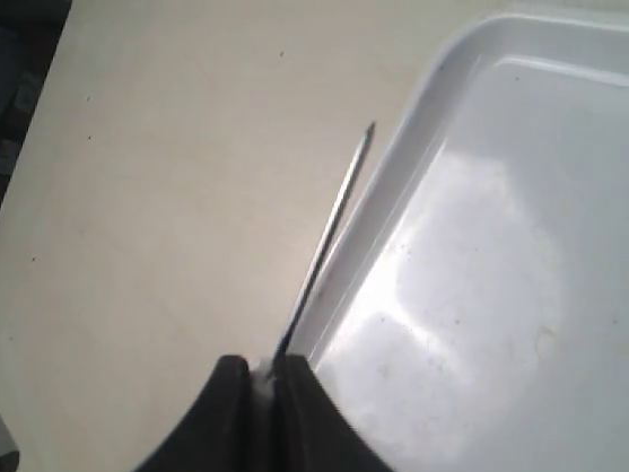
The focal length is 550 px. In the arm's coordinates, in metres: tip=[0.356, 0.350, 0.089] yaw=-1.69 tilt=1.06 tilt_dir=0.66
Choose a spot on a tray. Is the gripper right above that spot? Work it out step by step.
Tray: at (464, 335)
Where the gripper would land: (504, 409)
Offset right in the picture: about -0.012 m
Offset up in the picture: about 0.025 m
Picture right, in the arm's axes = (cos(yaw), sin(yaw)) = (cos(-1.69), sin(-1.69)) = (-0.119, -0.993)
Picture up, in the arm's axes = (-sin(yaw), cos(yaw)) = (0.993, -0.119)
Move = offset right * picture right + offset up * picture up = -0.012 * (-0.119, -0.993) + 0.025 * (0.993, -0.119) = (0.026, 0.009) m
Target = tip + move = (0.356, 0.350) + (0.026, 0.009) = (0.382, 0.359) m
Distance to move = sqrt(0.026^2 + 0.009^2) = 0.028 m
Lined up (within 0.02 m)? 0.028 >= 0.02, so no
